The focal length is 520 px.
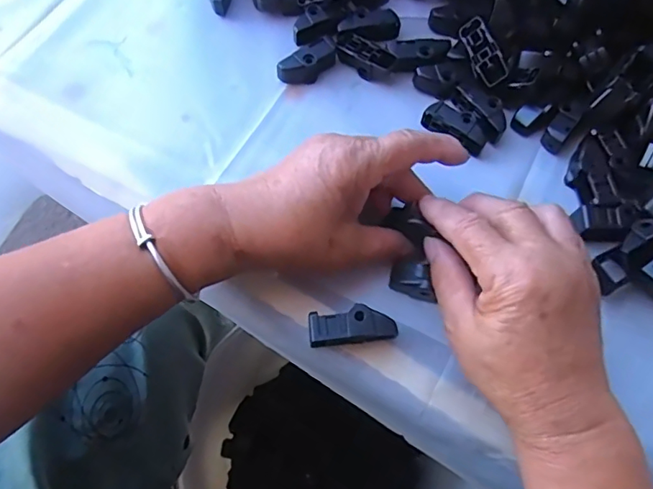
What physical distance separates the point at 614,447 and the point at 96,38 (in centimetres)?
41.4

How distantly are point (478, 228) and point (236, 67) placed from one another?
8.74 inches

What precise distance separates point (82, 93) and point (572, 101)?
0.34m

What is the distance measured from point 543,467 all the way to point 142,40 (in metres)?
0.38

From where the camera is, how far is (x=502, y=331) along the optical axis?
246 millimetres

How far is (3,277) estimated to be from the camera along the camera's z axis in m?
0.24

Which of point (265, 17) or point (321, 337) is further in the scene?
point (265, 17)

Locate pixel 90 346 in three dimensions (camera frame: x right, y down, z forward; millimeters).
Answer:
(-120, 52, 268)

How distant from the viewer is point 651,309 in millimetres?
325

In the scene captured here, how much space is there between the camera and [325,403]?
0.68 metres

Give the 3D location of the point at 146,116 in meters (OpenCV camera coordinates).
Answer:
(-0.123, -0.087, 0.357)

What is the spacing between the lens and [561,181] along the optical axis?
35.7 centimetres

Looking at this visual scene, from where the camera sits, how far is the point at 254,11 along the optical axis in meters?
0.41

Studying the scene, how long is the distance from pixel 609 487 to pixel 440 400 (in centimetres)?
9.2

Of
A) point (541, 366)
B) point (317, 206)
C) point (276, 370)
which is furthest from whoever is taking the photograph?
point (276, 370)

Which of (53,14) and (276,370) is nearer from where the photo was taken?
(53,14)

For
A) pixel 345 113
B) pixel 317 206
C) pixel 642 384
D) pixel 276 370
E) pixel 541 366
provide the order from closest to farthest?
1. pixel 541 366
2. pixel 317 206
3. pixel 642 384
4. pixel 345 113
5. pixel 276 370

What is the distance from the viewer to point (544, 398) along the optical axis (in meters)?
0.24

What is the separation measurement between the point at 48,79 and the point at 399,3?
0.856ft

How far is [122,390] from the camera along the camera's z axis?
1.164 feet

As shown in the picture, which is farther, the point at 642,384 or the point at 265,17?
the point at 265,17

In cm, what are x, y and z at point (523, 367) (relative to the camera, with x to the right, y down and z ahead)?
(9.2, 5.7, 24.3)

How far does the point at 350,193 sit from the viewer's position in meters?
0.28
